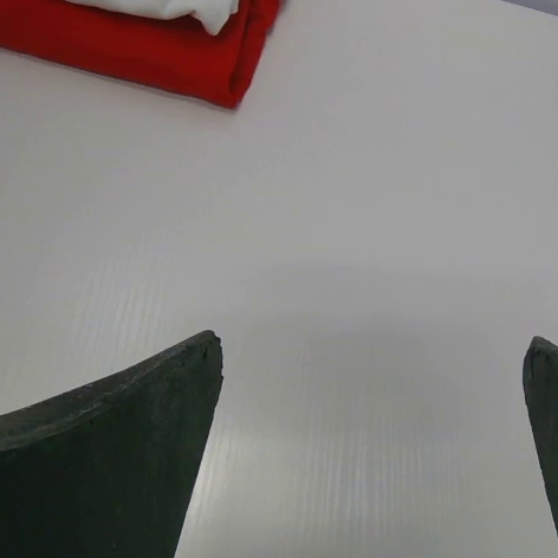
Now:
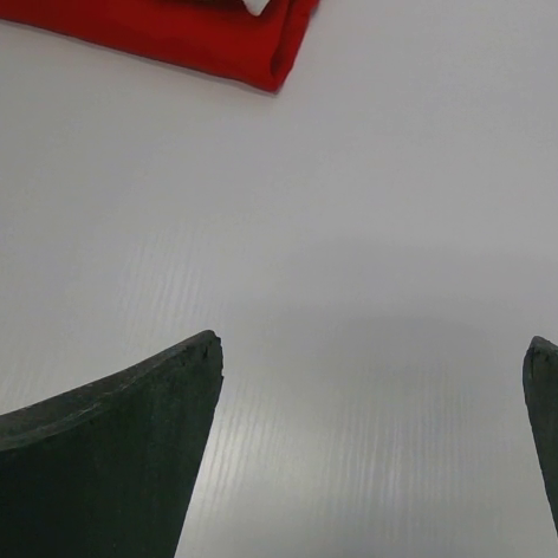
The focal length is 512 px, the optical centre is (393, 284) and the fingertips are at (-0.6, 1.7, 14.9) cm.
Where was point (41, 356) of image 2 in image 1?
[2, 371]
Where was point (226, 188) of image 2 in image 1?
[187, 204]
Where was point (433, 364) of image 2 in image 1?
[404, 378]
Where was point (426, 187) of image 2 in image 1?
[385, 203]
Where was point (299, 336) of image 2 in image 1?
[268, 348]
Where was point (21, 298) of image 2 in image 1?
out of view
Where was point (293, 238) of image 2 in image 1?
[256, 252]
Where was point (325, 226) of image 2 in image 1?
[287, 241]
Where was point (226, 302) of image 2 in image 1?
[191, 315]
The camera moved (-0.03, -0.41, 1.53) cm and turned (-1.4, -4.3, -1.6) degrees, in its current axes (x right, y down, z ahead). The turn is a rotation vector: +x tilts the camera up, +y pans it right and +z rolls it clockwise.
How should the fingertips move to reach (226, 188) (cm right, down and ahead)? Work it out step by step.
Match in image 1: (187, 204)
Lens distortion: small
Corrected for the turn = (187, 204) rotated by (1.4, 4.3, 1.6) degrees = (232, 188)
Parallax in x = 232 - 226 = 6 px, too small to triangulate
Depth by eye ≈ 35.2 cm
Right of the camera = (x - centre x) × depth / focal length = (226 - 393) × 35.2 / 512 = -11.5 cm
Down from the camera = (y - centre y) × depth / focal length = (188 - 284) × 35.2 / 512 = -6.6 cm
Offset = (right, down, depth) - fingertips = (-11.5, -6.6, 35.2) - (-0.6, 1.7, 14.9) = (-10.9, -8.3, 20.3) cm
Between the fingers? no
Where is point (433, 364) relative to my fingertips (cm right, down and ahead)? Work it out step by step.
Match in image 1: (404, 378)
Lens distortion: small
Corrected for the turn = (404, 378) rotated by (1.4, 4.3, 1.6) degrees = (440, 366)
Parallax in x = 440 - 433 = 7 px, too small to triangulate
Depth by eye ≈ 33.0 cm
Right of the camera = (x - centre x) × depth / focal length = (433 - 393) × 33.0 / 512 = 2.6 cm
Down from the camera = (y - centre y) × depth / focal length = (364 - 284) × 33.0 / 512 = 5.2 cm
Offset = (right, down, depth) - fingertips = (2.6, 5.2, 33.0) - (-0.6, 1.7, 14.9) = (3.2, 3.5, 18.1) cm
Between the fingers? no
